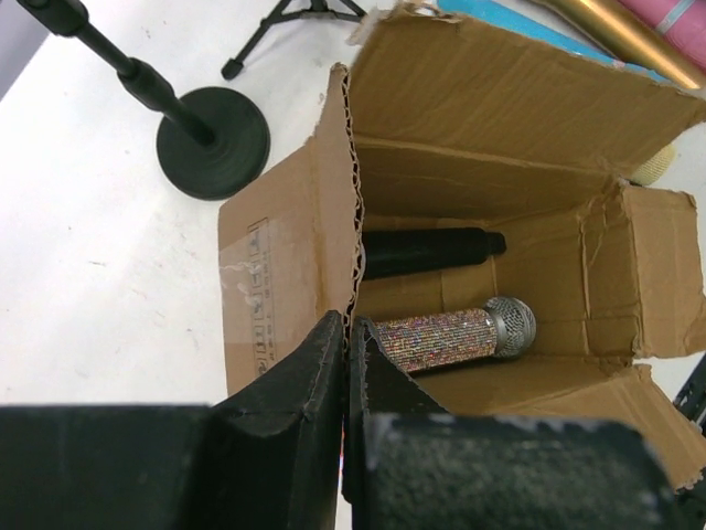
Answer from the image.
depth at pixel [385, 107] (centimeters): 19.6
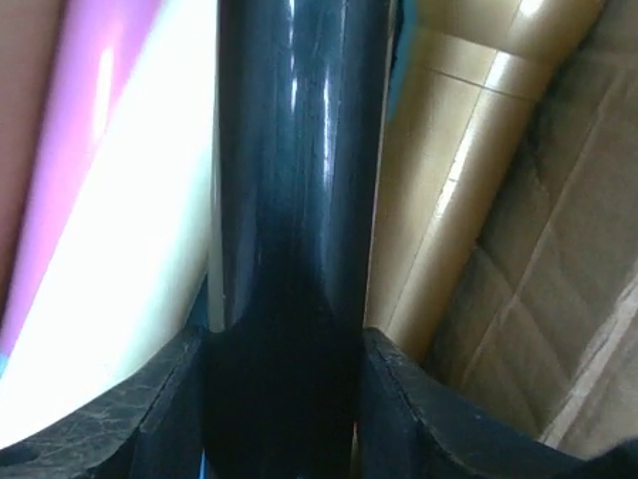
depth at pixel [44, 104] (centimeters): 16.3
